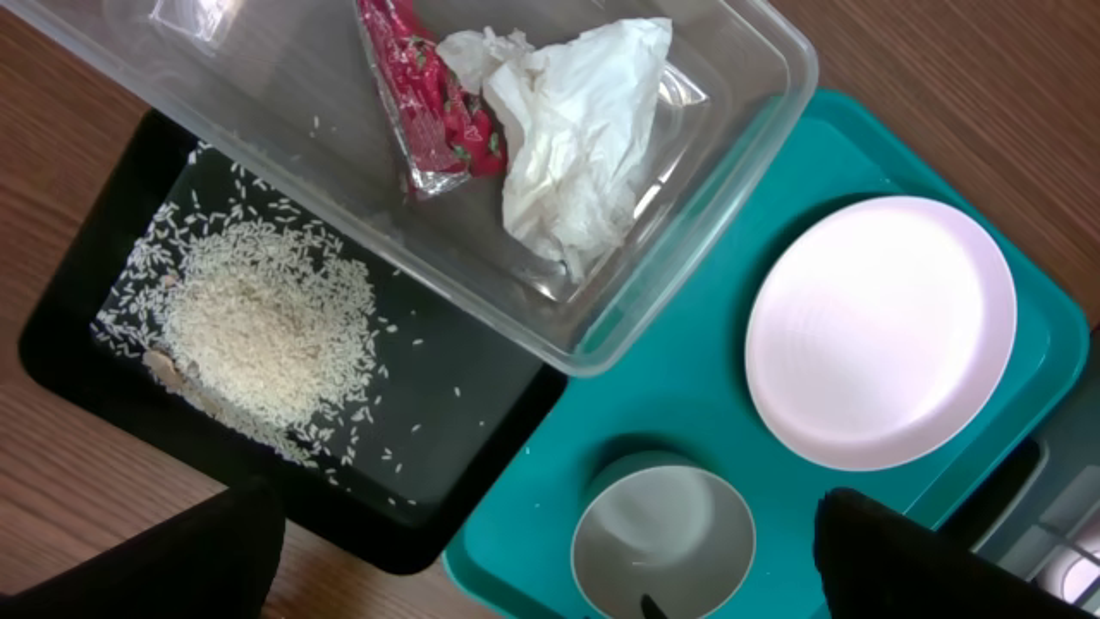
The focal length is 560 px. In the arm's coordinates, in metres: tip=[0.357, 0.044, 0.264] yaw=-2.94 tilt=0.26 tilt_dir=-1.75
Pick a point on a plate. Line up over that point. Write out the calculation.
Plate: at (884, 310)
Spot straight below the gripper: (508, 276)
Error right in the picture ≈ 0.256 m
Error up in the picture ≈ -0.024 m
Picture right, in the arm's axes = (cos(yaw), sin(yaw)) = (cos(-2.94), sin(-2.94)) = (-0.980, -0.200)
Picture up, in the arm's axes = (-sin(yaw), cos(yaw)) = (0.200, -0.980)
Move = error right * picture right + error up * picture up = 0.256 * (-0.980, -0.200) + (-0.024) * (0.200, -0.980) = (-0.256, -0.028) m
New position = tip + move = (0.357, 0.044) + (-0.256, -0.028) = (0.101, 0.016) m
Distance to move = sqrt((-0.256)^2 + (-0.028)^2) = 0.258 m
Lined up before the move (within 0.02 m)? 0.258 >= 0.02, so no
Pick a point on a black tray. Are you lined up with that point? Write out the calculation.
Black tray: at (399, 539)
Spot straight below the gripper: (508, 276)
Error right in the picture ≈ -0.076 m
Error up in the picture ≈ -0.183 m
Picture right, in the arm's axes = (cos(yaw), sin(yaw)) = (cos(-2.94), sin(-2.94)) = (-0.980, -0.200)
Picture up, in the arm's axes = (-sin(yaw), cos(yaw)) = (0.200, -0.980)
Move = error right * picture right + error up * picture up = -0.076 * (-0.980, -0.200) + (-0.183) * (0.200, -0.980) = (0.038, 0.195) m
New position = tip + move = (0.357, 0.044) + (0.038, 0.195) = (0.395, 0.239) m
Distance to move = sqrt(0.038^2 + 0.195^2) = 0.199 m
Lined up (within 0.02 m)? 0.199 >= 0.02, so no
